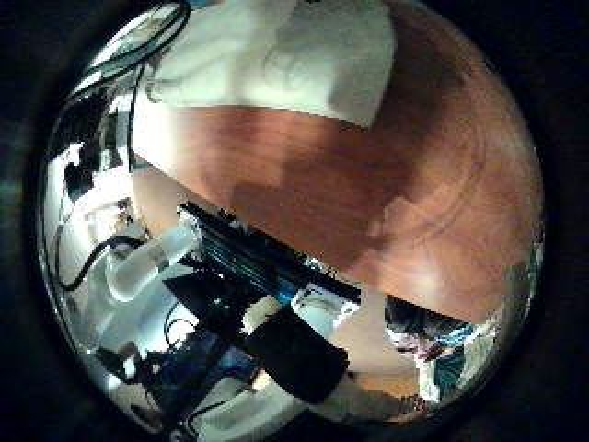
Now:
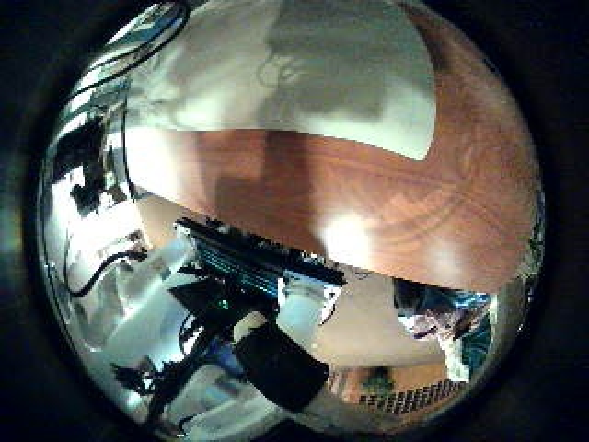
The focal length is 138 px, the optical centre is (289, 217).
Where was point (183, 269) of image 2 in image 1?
[182, 260]
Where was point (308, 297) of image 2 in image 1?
[324, 310]
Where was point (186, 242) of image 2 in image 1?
[190, 231]
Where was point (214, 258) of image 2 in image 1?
[220, 254]
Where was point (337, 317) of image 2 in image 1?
hidden
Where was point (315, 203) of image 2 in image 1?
[387, 241]
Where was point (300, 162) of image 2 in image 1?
[391, 202]
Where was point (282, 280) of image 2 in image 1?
[303, 293]
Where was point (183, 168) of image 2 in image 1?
[216, 153]
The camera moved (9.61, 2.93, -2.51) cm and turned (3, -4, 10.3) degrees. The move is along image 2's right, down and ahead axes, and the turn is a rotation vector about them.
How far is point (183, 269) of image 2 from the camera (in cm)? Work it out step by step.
In image 1: (182, 260)
Lens distortion: too large to triangulate
Depth: about 42.7 cm
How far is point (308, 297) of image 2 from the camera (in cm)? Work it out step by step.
In image 1: (324, 310)
Lens distortion: too large to triangulate
Depth: about 28.4 cm
